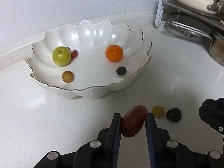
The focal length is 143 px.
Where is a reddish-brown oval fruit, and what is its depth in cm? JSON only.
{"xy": [133, 120], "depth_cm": 11.3}
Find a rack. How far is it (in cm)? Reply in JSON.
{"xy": [204, 16], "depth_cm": 37.4}
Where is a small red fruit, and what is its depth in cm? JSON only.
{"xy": [74, 54], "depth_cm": 34.8}
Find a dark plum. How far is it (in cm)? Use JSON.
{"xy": [174, 114], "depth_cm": 24.3}
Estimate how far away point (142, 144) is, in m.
0.217
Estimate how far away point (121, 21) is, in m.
0.489
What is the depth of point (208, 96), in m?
0.308
